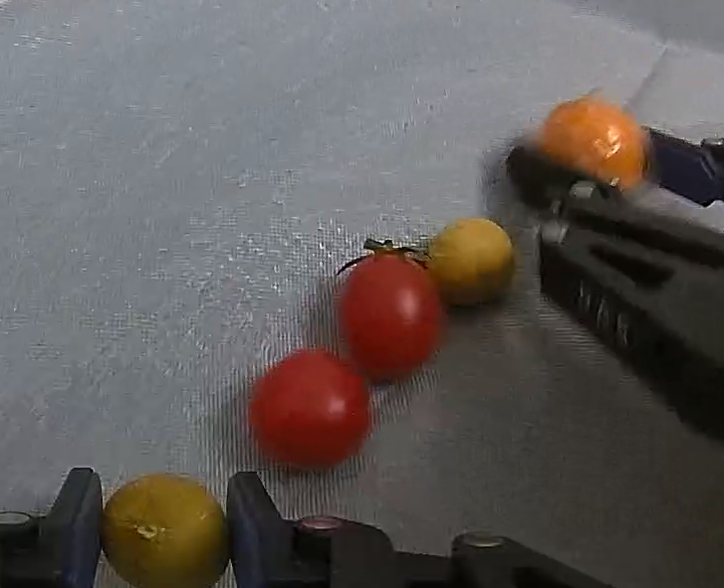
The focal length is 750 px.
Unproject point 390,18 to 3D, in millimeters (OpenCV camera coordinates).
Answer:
(15, -105, 274)

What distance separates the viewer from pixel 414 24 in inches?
10.80

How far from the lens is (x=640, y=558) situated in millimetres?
191

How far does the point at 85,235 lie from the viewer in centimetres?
20.9

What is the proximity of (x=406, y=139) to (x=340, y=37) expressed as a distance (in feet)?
0.166

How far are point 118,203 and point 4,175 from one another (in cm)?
3.9

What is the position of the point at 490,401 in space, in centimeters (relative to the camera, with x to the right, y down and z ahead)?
(3.7, 3.0, 20.9)

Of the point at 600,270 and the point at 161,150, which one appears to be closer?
the point at 600,270

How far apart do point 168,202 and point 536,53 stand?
159 millimetres

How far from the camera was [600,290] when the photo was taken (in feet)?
0.562

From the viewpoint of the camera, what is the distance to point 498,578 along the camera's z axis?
8.9 cm

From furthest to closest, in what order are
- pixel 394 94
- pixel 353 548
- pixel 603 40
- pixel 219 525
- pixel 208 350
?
1. pixel 603 40
2. pixel 394 94
3. pixel 208 350
4. pixel 219 525
5. pixel 353 548

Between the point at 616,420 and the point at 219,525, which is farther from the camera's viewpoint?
the point at 616,420

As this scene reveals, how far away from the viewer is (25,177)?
0.213m

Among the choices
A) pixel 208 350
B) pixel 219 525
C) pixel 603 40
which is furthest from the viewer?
pixel 603 40

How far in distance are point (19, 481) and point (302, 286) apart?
96mm

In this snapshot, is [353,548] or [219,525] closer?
[353,548]

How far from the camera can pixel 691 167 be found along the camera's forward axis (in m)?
0.225

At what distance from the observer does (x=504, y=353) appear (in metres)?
0.217

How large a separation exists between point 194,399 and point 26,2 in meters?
0.167

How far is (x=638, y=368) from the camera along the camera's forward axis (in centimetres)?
16.1

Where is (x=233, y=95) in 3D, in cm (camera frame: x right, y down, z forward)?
(-4.2, -6.8, 24.3)

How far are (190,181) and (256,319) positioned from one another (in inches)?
2.03
